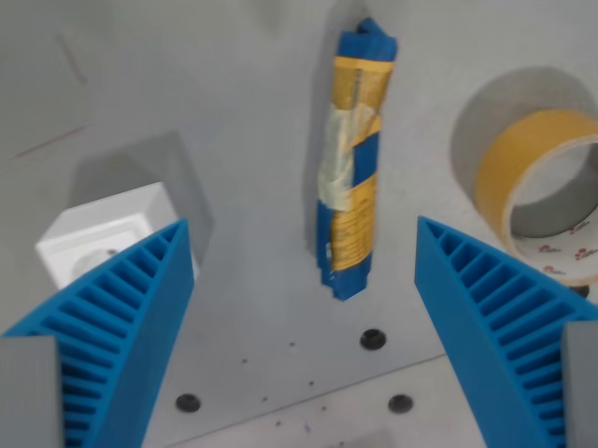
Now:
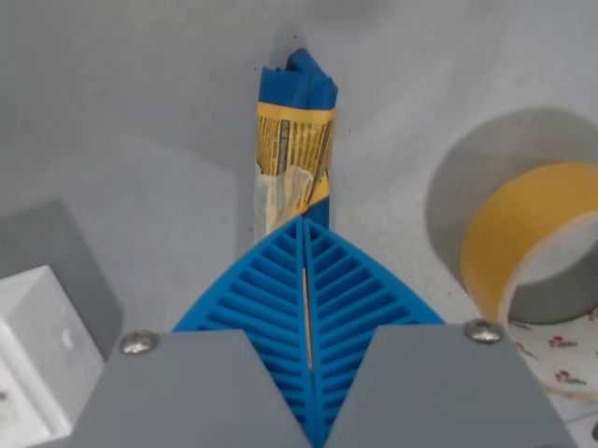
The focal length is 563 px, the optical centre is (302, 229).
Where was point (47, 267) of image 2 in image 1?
[161, 183]
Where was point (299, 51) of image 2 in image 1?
[367, 19]
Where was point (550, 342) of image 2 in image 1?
[540, 248]
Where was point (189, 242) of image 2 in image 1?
[269, 166]
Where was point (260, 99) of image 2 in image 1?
[337, 54]
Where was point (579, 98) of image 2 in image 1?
[569, 61]
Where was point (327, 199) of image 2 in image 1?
[378, 133]
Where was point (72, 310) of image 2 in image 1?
[177, 217]
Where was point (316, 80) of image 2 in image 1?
[383, 40]
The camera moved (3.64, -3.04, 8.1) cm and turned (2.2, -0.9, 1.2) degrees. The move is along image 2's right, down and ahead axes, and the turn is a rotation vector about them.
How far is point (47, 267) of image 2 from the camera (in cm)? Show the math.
In image 1: (161, 183)
Lens distortion: small
Corrected for the turn = (161, 183) rotated by (-2.2, 0.9, -1.2) degrees = (170, 208)
Shift in x = 170 - 47 = 123 px
Pixels from centre = 170 - 302 = -132 px
Depth = (focal length * move right - pixels from centre * move ahead) / shift = (563 * 3.64 - (-132) * 8.1) / 123 = (2049.32 - (-1069.2)) / 123 = 3118.52 / 123 = 25.4 cm
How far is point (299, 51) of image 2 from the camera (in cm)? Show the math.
In image 1: (367, 19)
Lens distortion: small
Corrected for the turn = (367, 19) rotated by (-2.2, 0.9, -1.2) degrees = (371, 42)
Shift in x = 371 - 299 = 72 px
Pixels from centre = 371 - 302 = 69 px
Depth = (focal length * move right - pixels from centre * move ahead) / shift = (563 * 3.64 - 69 * 8.1) / 72 = (2049.32 - 558.9) / 72 = 1490.42 / 72 = 20.7 cm
